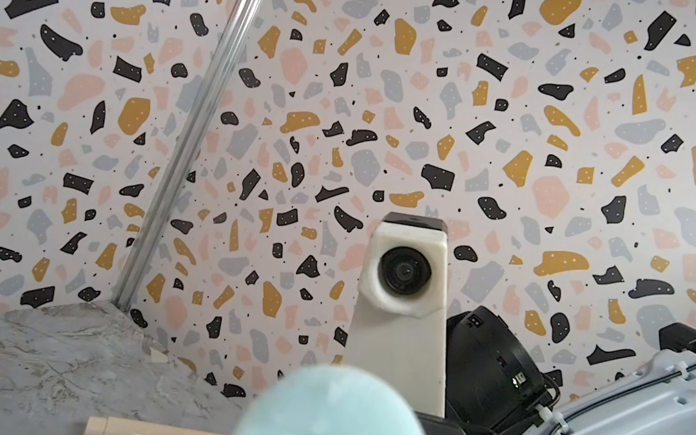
Of the spot at pixel x=336, y=208 and the spot at pixel x=8, y=217, which sits deeper in the scene?
The spot at pixel x=336, y=208.

depth from camera for the spot at pixel x=106, y=99
66.6 centimeters.

Check: the spot at pixel x=68, y=287 nearer than 44 centimeters to camera?
No.

Relative to the camera, is the spot at pixel x=373, y=319 farther off than the spot at pixel x=39, y=403?
No.

How far do you reckon the spot at pixel x=106, y=99 is from the spot at pixel x=39, y=403?
41.0 centimeters.

Give the depth of the spot at pixel x=659, y=421 relative to the camera.
28.0 centimeters.

how far between the spot at pixel x=373, y=319 and the spot at pixel x=659, y=421
23.1 centimeters.

